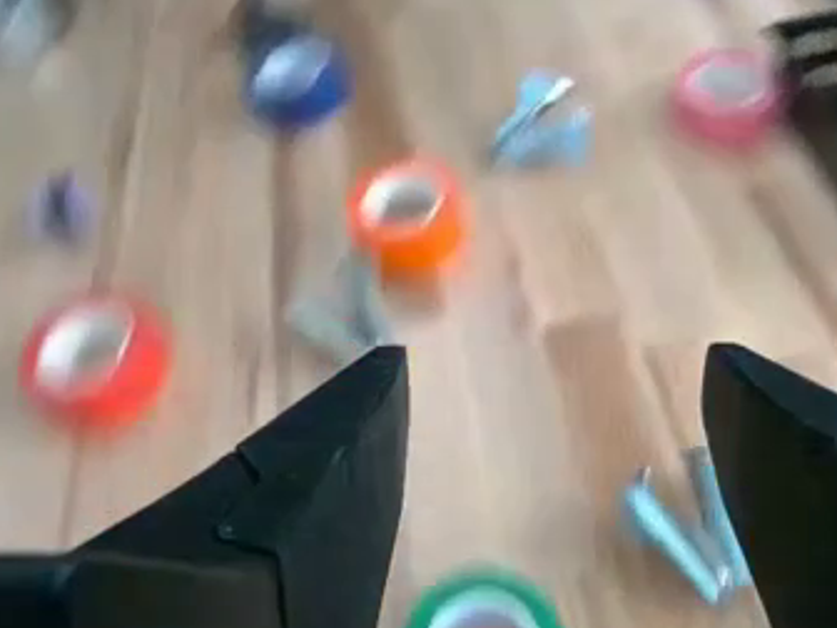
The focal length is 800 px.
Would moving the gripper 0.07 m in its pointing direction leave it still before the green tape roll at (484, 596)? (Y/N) Y
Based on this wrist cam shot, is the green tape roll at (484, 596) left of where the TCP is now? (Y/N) Y
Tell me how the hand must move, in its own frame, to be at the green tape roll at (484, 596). left 0.012 m, down 0.173 m, forward 0.134 m
